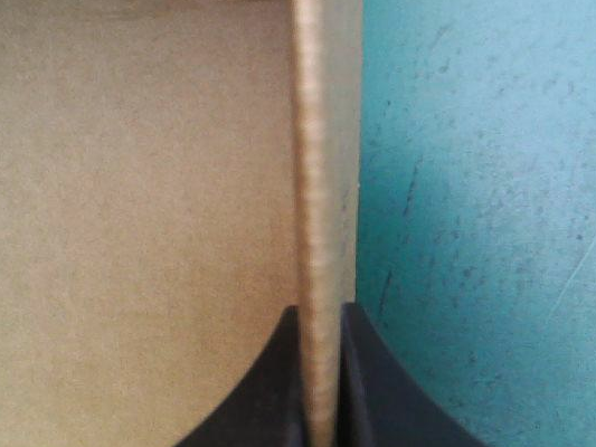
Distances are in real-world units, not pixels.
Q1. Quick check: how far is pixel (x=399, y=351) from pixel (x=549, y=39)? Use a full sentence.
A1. The real-world distance between pixel (x=399, y=351) and pixel (x=549, y=39) is approximately 17.0 centimeters.

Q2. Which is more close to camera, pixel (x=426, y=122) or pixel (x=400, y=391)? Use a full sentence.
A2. Comparing pixel (x=426, y=122) with pixel (x=400, y=391), the nearer to the camera is pixel (x=400, y=391).

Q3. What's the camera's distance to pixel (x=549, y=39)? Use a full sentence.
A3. Pixel (x=549, y=39) appears at a camera distance of 26.7 centimeters.

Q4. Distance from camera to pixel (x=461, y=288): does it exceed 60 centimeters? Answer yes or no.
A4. No

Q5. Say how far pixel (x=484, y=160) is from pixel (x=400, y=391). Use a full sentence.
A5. From pixel (x=484, y=160) to pixel (x=400, y=391) it is 20.9 centimeters.

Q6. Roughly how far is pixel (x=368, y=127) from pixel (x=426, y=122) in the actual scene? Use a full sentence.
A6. Pixel (x=368, y=127) and pixel (x=426, y=122) sit about 3.1 centimeters from each other.

